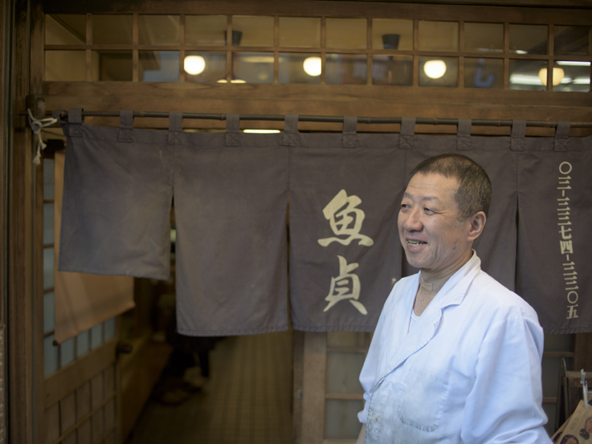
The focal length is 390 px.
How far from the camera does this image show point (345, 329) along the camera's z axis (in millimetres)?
3082

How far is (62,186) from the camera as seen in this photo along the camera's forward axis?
11.4 feet

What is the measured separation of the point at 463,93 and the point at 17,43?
11.7 feet

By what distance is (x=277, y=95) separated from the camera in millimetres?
3106

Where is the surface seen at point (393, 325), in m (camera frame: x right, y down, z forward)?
(0.48, 0.51, 1.92)

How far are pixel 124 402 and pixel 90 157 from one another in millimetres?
3783

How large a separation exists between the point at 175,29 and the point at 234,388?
5.99 metres

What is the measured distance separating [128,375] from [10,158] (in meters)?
3.94

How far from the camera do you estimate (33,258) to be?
9.96 ft

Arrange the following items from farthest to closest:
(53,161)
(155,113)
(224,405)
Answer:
(224,405) → (53,161) → (155,113)

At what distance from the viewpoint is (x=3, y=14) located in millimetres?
2781

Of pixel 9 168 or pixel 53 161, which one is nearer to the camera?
pixel 9 168

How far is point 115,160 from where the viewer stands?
293 centimetres

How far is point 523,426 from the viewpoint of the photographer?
1.44m

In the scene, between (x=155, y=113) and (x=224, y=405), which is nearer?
(x=155, y=113)

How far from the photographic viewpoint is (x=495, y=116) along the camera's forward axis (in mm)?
3160

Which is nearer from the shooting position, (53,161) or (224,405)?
(53,161)

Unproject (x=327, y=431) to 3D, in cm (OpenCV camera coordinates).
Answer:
(27, 184, 341)

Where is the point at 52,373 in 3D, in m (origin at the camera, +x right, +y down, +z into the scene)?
(-2.12, 1.32, 3.30)

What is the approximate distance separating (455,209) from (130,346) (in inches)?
153

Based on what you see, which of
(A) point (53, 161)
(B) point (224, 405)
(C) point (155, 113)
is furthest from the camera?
(B) point (224, 405)

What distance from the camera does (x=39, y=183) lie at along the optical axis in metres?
3.11

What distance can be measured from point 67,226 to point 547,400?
4.26m
